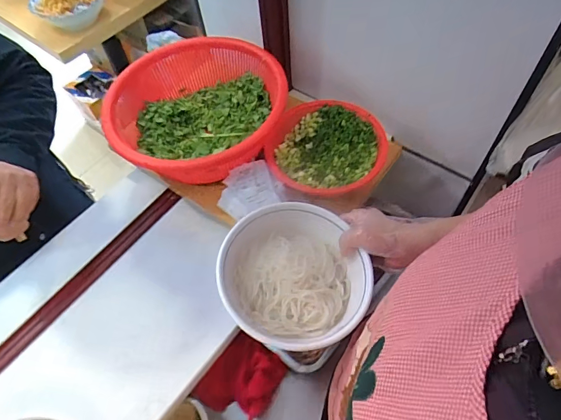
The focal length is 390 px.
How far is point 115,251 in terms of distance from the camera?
27.62 inches

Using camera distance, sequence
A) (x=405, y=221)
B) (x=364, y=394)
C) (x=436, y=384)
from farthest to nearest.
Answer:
1. (x=405, y=221)
2. (x=364, y=394)
3. (x=436, y=384)

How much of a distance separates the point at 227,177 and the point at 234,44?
0.851 feet

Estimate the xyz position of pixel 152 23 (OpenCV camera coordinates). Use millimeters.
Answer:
(-428, -627, 1315)

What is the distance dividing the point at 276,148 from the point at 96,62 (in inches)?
53.00

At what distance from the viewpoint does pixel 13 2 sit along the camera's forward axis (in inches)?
49.48

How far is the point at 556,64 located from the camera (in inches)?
19.48

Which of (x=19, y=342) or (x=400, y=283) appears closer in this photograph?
(x=400, y=283)

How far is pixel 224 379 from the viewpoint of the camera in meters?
0.644

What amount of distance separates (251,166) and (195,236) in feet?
0.520

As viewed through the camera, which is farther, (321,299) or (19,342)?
(19,342)

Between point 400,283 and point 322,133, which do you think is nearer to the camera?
point 400,283

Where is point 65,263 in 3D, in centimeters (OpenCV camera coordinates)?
(-39.3, 9.8, 71.8)

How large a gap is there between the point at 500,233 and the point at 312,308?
10.35 inches

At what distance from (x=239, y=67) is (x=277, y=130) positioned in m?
0.209

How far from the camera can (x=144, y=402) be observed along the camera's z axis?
571 mm

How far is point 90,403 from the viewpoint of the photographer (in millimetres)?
572

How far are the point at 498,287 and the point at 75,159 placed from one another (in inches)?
77.38

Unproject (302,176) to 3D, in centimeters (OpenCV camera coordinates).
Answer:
(3.7, -5.8, 67.5)

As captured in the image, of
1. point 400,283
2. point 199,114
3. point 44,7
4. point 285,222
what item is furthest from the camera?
point 44,7

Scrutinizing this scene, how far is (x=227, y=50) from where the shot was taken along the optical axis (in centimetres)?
75.9

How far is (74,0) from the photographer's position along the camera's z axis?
1.167 m

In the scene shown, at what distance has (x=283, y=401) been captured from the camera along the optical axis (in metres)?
0.658
